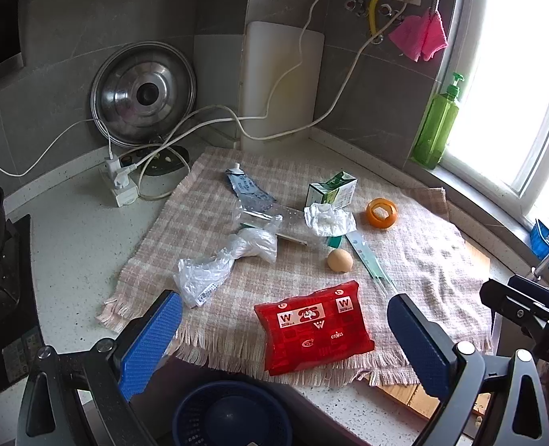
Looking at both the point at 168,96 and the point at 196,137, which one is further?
the point at 196,137

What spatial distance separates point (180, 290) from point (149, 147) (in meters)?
0.441

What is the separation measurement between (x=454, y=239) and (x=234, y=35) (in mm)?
693

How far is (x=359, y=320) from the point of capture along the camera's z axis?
25.7cm

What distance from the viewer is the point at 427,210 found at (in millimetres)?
534

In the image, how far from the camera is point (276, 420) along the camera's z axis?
439 millimetres

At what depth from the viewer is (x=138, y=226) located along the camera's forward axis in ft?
1.349

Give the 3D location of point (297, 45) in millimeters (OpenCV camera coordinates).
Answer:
(56, -455, 515)

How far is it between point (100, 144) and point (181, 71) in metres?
0.299

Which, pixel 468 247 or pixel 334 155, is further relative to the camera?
pixel 334 155

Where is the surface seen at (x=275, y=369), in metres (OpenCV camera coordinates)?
(0.000, 0.163, 0.241)

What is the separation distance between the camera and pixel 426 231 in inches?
18.68

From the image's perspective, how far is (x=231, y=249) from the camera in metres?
0.345

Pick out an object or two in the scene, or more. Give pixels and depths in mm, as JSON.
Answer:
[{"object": "checked cloth", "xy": [422, 259], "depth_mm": 403}, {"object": "eggshell", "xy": [339, 260], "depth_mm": 375}, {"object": "red wrapper", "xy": [313, 325], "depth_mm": 253}, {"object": "green milk carton", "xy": [331, 189], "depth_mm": 454}, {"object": "blue pouch", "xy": [247, 187], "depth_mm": 518}, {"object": "blue bin", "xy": [233, 424], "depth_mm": 505}]

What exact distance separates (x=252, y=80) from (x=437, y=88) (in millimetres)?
465

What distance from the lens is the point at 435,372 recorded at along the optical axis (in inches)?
2.32

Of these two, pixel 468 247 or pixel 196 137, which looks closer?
pixel 468 247

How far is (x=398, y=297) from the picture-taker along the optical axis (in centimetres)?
9.5
